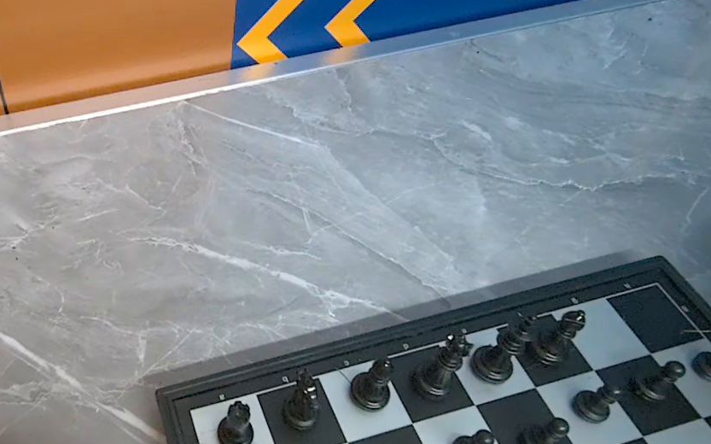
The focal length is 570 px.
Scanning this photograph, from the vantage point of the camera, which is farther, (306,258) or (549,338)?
(306,258)

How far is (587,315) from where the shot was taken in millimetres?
383

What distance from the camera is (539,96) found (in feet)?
1.787

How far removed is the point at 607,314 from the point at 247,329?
0.202 metres

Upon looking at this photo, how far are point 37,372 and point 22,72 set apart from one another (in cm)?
25.1

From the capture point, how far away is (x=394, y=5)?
1.884 ft

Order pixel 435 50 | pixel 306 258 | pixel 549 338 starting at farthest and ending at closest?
1. pixel 435 50
2. pixel 306 258
3. pixel 549 338

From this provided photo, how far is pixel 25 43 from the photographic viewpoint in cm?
40.4

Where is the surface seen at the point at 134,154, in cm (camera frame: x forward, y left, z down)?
(40.8, 16.2, -4.9)

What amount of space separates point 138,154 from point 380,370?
23.2 centimetres

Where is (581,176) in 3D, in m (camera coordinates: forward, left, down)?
(0.492, -0.149, -0.028)

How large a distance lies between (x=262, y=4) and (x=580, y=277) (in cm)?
30.4

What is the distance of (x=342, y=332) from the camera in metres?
0.359

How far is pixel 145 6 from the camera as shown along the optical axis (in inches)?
17.36

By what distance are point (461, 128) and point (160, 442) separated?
0.328 metres

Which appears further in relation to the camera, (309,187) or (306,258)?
(309,187)

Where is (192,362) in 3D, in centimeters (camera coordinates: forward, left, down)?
(31.9, 9.3, 7.6)

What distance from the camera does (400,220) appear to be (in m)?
0.426

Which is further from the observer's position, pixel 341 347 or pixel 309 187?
pixel 309 187

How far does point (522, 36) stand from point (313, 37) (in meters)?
0.182

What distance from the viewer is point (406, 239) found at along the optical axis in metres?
0.417

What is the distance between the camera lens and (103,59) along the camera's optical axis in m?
0.450

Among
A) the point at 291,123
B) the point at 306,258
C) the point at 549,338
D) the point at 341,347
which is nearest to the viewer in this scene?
the point at 341,347
